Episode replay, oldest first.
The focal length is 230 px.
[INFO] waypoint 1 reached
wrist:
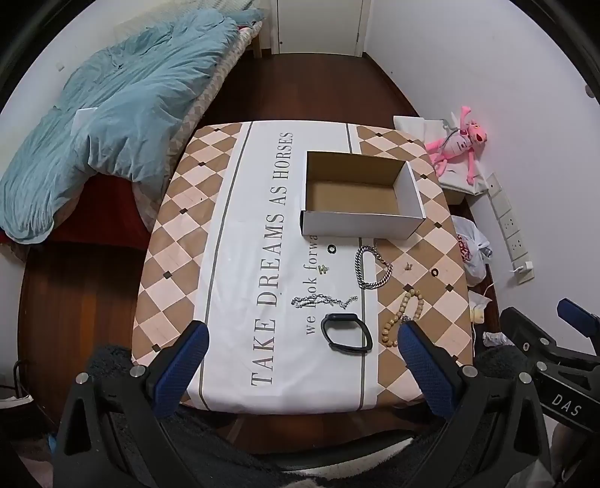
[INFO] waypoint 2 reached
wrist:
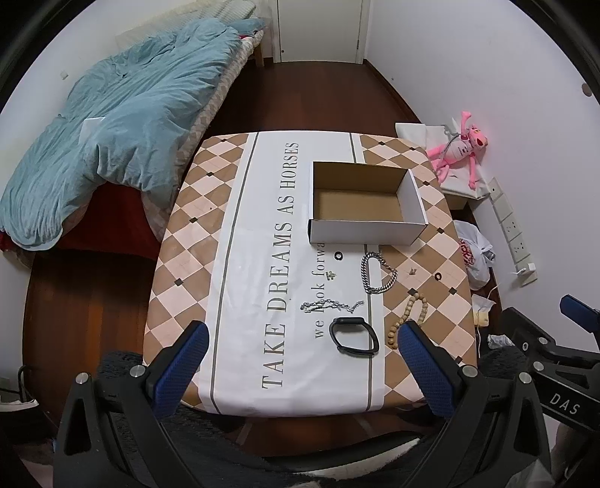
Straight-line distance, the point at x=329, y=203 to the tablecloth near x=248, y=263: 177 mm.
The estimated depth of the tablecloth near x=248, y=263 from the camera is 358 mm.
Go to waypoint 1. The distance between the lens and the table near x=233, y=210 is 375 mm.
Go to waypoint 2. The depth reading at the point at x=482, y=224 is 769 mm.
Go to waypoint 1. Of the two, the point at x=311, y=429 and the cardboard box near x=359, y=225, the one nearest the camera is the cardboard box near x=359, y=225.
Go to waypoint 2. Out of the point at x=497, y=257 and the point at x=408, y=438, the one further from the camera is the point at x=497, y=257.
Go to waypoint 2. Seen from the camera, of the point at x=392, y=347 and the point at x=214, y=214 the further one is the point at x=214, y=214.
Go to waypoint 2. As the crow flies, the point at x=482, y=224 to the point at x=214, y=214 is 1027 mm.
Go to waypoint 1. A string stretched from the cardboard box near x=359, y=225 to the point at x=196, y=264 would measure 255 mm.
